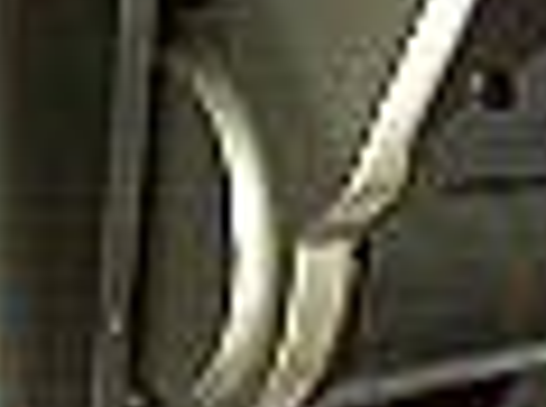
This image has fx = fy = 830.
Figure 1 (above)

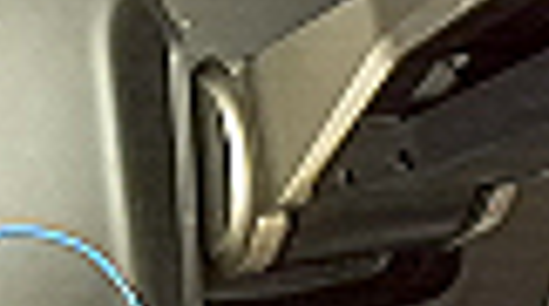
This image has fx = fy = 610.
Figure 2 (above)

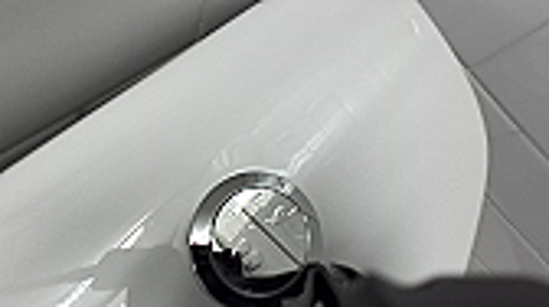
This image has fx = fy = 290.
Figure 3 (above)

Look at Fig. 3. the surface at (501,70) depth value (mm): 270
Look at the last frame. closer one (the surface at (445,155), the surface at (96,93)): surface at (96,93)
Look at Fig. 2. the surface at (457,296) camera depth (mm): 428
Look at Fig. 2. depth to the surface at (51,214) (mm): 334
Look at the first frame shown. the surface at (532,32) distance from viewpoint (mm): 167
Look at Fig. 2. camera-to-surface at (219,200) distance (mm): 323
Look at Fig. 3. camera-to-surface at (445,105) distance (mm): 217
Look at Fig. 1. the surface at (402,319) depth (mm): 223
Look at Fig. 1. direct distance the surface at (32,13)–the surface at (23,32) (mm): 6
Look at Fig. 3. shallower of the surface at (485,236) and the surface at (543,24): surface at (543,24)
